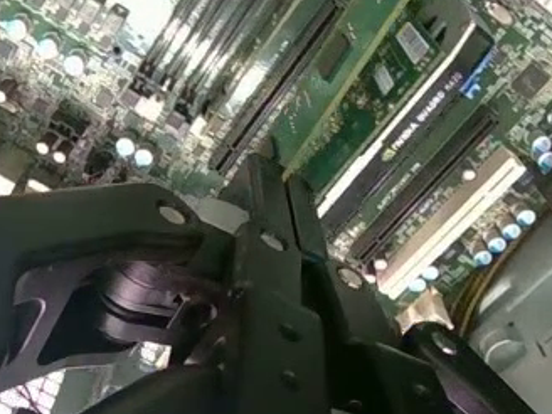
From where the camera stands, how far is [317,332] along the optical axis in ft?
0.33

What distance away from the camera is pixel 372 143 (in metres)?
0.23

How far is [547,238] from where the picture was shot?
1.029 feet

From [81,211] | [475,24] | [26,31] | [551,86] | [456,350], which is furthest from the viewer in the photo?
[551,86]

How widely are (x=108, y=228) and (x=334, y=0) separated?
185 mm

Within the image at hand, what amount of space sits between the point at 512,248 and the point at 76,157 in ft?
0.69

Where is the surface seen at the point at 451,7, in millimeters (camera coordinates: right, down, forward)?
(58, -66, 229)

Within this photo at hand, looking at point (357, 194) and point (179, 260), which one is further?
point (357, 194)

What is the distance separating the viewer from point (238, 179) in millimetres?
165

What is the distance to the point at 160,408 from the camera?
0.261ft

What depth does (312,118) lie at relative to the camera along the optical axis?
17.9 cm

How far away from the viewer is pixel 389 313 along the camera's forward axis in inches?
13.64

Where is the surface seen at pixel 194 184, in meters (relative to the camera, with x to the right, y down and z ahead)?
(-0.038, -0.010, 0.310)

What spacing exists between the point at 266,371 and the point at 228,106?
21.6cm

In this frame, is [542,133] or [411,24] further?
[542,133]

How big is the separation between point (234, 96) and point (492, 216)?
0.13 m

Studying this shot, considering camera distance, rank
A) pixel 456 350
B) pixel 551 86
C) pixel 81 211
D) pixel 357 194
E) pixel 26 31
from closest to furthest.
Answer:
pixel 81 211 < pixel 456 350 < pixel 357 194 < pixel 26 31 < pixel 551 86

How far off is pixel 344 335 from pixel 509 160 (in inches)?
7.90

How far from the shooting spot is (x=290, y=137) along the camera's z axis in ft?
0.59

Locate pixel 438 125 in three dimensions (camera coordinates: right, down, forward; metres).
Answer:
(0.069, -0.035, 0.292)

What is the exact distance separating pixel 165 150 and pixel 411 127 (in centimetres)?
12.3

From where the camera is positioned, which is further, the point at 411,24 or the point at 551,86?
the point at 551,86

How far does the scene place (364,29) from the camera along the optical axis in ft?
0.62
